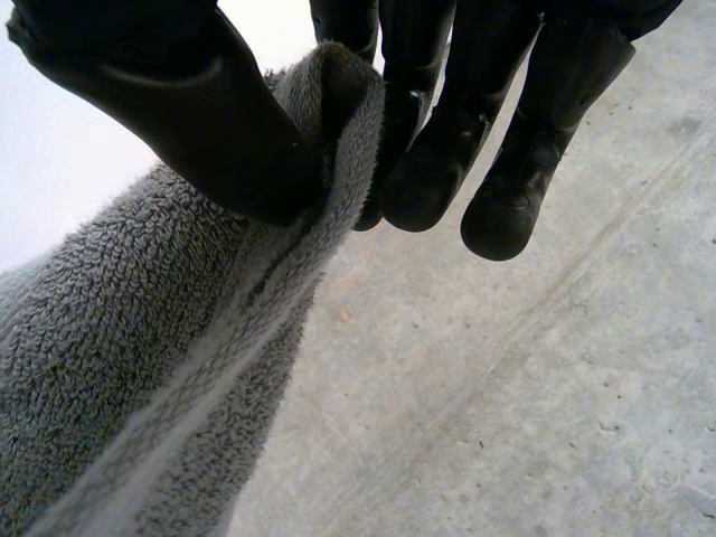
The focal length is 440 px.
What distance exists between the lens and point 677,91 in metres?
0.775

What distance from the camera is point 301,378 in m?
0.824

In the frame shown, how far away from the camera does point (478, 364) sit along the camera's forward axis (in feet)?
2.338

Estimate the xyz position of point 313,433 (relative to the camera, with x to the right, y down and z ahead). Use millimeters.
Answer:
(-70, 295, 770)

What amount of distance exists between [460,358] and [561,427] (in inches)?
6.94

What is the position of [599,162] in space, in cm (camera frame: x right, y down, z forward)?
(43.6, -18.2, 77.9)

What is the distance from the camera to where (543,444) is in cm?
62.8

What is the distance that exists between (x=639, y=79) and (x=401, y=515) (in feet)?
2.868

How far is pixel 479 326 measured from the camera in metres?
0.738

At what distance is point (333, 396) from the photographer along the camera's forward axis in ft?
2.575

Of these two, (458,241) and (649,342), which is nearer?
(649,342)

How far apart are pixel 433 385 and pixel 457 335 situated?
0.093 meters

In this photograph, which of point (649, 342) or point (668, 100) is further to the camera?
point (668, 100)

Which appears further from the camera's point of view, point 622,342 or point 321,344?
point 321,344

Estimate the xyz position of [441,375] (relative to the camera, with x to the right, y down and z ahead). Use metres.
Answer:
(0.144, 0.183, 0.729)

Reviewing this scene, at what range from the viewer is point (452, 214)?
852mm

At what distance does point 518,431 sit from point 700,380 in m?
0.249

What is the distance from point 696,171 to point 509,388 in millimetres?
464

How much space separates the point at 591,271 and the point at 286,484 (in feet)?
2.026

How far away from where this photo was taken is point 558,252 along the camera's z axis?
73.8 centimetres

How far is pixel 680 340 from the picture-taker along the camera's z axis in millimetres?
616
